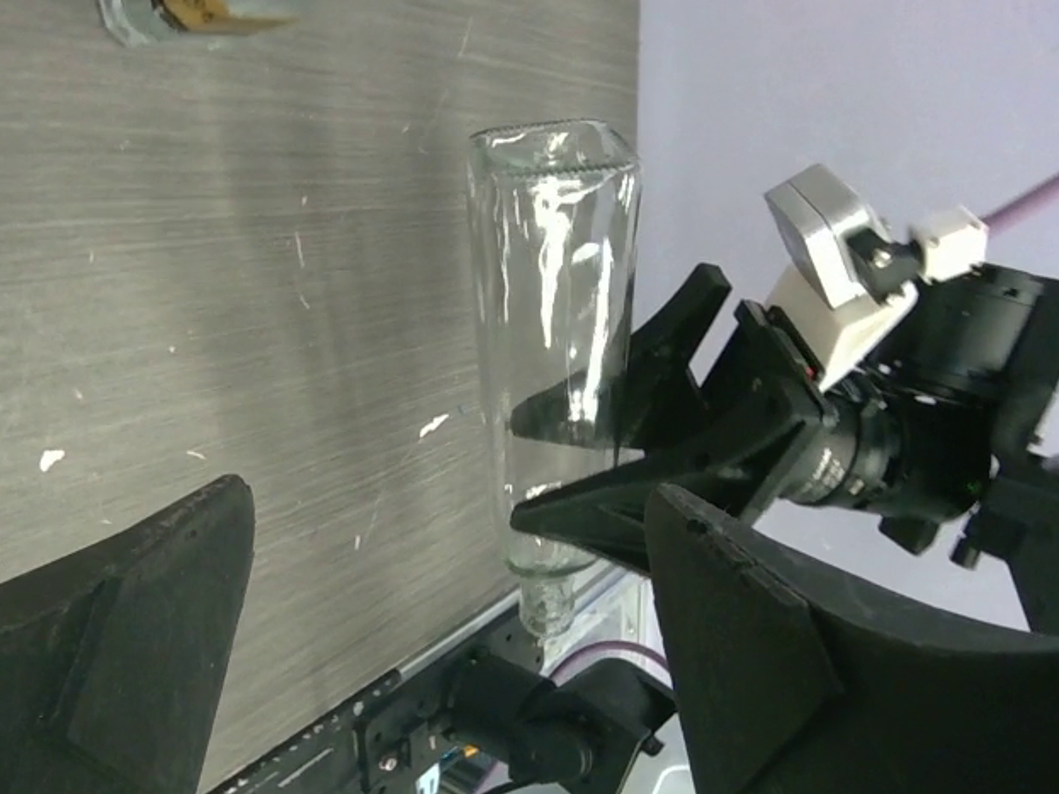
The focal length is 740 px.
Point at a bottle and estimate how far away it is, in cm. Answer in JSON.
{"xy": [556, 169], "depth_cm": 23.7}
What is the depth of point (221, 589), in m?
0.130
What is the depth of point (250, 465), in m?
0.367
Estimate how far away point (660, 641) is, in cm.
77.1
